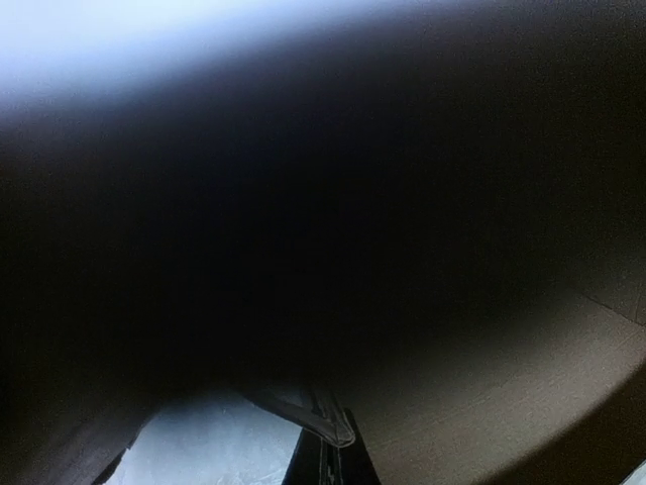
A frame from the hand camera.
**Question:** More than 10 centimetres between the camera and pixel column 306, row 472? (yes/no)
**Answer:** No.

